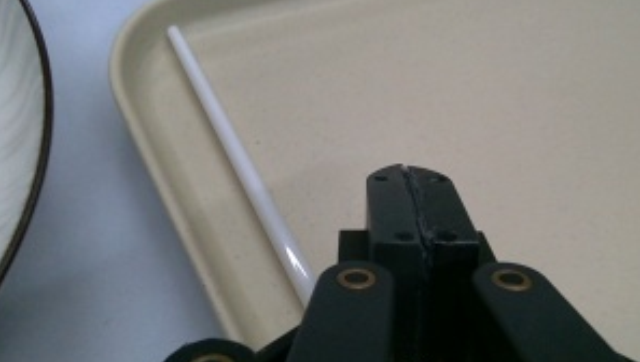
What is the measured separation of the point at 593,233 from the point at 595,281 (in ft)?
0.056

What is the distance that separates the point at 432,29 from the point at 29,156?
0.139 meters

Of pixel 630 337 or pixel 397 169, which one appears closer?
pixel 397 169

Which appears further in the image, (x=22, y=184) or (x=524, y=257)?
(x=524, y=257)

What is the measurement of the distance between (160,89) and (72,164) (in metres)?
0.032

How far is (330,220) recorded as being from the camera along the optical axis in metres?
0.135

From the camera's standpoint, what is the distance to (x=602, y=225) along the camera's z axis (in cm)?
15.2

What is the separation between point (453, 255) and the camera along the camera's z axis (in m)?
0.076

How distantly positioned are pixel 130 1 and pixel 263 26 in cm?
4.5

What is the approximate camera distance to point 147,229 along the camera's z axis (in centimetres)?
12.7

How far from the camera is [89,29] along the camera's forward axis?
154 millimetres

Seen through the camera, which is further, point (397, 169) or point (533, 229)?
point (533, 229)

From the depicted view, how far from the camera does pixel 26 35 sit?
0.113 metres

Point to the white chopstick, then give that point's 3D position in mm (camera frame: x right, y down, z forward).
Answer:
[235, 156], at (-24, -7, 136)

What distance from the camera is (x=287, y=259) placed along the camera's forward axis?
0.126 meters

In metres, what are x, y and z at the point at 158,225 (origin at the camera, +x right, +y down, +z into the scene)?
(-0.043, 0.012, 0.128)

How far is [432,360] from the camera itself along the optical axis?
3.14 inches

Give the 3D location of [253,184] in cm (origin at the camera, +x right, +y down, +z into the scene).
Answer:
(-1.8, 0.1, 13.3)
